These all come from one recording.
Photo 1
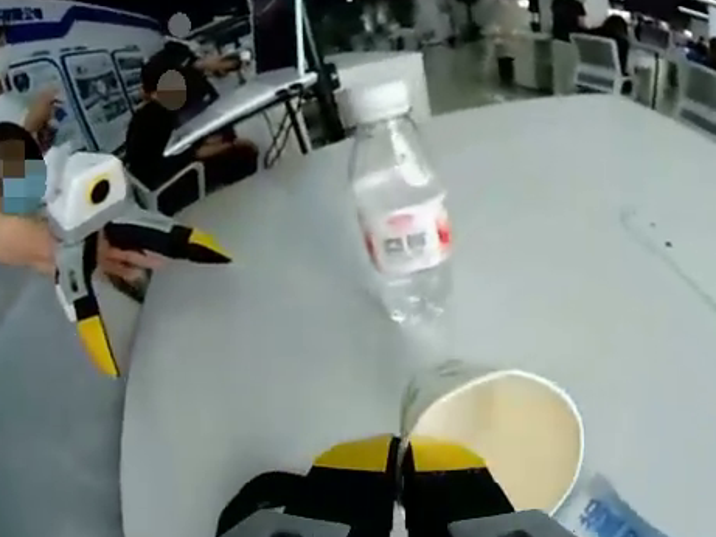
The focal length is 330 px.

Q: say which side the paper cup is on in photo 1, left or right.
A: right
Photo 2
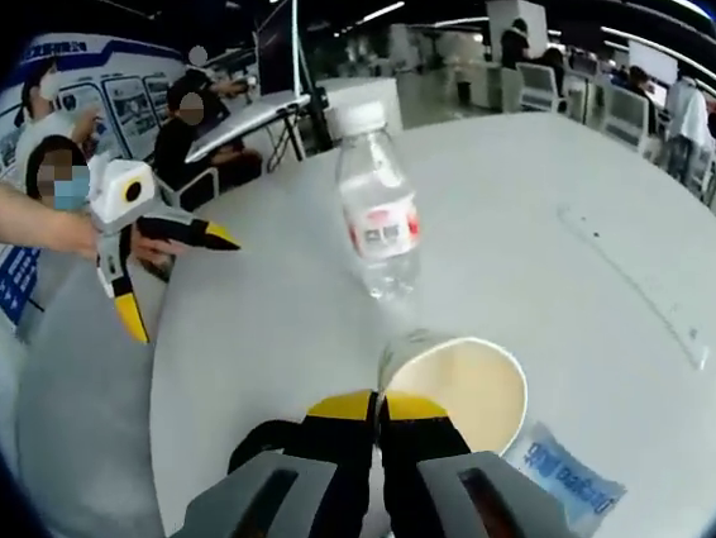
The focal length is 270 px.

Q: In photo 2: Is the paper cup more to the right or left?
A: right
